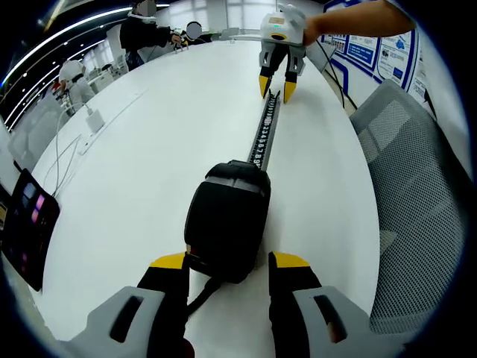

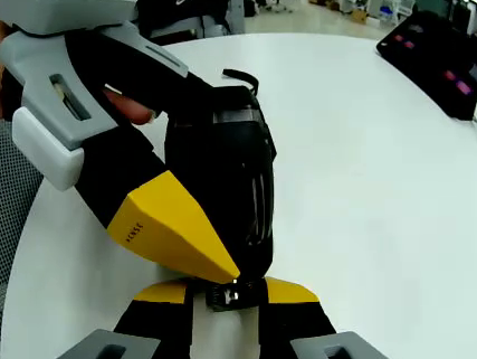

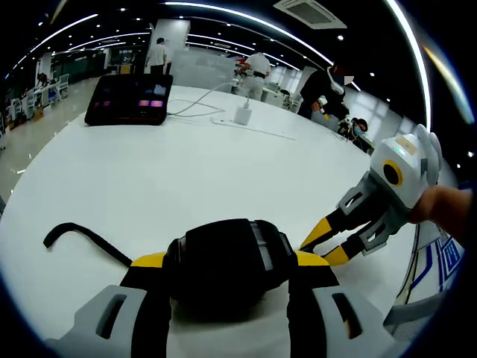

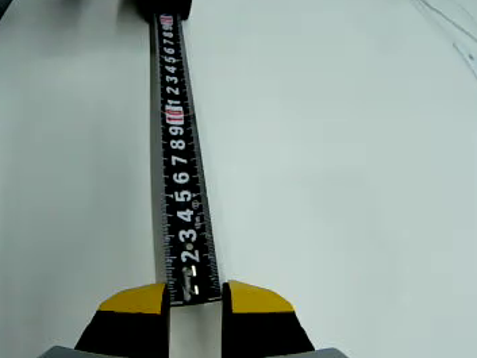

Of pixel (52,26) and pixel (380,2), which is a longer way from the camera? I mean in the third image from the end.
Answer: pixel (380,2)
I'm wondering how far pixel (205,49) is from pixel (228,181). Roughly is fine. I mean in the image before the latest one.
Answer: about 710 centimetres
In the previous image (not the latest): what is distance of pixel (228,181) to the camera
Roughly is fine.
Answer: about 24 centimetres
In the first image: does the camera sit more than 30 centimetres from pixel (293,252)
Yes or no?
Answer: no
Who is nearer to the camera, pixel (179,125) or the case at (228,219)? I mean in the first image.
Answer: the case at (228,219)
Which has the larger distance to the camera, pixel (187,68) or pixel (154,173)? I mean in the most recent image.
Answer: pixel (187,68)
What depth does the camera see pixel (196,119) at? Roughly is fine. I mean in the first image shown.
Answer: about 26 centimetres
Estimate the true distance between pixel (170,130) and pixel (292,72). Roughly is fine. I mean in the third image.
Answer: about 677 centimetres
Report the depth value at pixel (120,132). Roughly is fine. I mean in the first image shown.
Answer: about 26 centimetres
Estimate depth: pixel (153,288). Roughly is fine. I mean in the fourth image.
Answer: about 10 centimetres
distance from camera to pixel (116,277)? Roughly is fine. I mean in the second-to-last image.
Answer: about 9 centimetres
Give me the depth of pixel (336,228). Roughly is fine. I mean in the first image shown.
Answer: about 15 centimetres
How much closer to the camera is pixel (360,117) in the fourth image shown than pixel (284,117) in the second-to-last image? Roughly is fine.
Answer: 62 centimetres
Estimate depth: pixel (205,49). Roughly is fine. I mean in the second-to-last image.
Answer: about 472 centimetres
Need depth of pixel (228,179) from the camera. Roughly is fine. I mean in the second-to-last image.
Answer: about 25 centimetres
